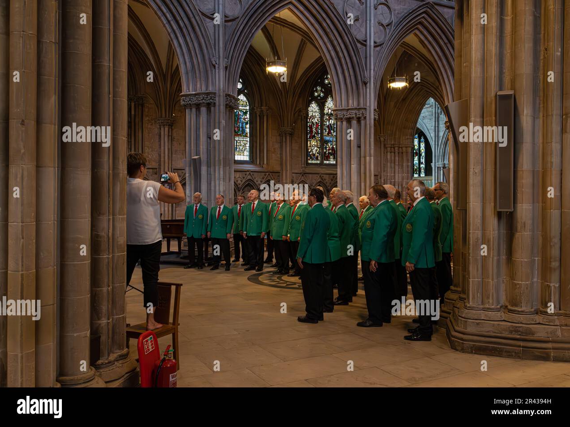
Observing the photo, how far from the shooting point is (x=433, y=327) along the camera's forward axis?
18.8ft

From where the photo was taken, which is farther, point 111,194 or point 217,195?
point 217,195

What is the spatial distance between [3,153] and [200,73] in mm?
10896

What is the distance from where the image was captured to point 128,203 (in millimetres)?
3976

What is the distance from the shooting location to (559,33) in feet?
15.1

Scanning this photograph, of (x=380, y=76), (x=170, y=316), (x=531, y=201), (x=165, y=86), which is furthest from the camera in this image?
(x=165, y=86)

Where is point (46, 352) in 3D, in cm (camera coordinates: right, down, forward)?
(-133, 78, 291)

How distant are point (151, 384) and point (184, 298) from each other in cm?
412

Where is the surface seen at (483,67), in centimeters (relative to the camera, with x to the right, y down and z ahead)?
(184, -135, 484)

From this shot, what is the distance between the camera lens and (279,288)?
827 centimetres

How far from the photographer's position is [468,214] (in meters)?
4.87

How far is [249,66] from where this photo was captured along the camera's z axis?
20576 millimetres

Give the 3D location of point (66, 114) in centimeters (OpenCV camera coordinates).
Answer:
(-130, -59, 311)

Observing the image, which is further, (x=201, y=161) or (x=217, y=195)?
(x=201, y=161)

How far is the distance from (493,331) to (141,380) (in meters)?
3.10

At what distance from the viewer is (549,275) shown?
4.57m

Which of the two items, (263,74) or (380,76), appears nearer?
(380,76)

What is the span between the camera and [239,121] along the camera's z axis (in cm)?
2090

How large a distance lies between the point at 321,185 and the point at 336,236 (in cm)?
1590

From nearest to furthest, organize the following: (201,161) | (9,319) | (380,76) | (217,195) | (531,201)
1. (9,319)
2. (531,201)
3. (217,195)
4. (201,161)
5. (380,76)

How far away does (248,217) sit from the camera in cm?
1076

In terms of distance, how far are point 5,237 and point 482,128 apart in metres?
4.01

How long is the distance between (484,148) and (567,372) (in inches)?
79.0
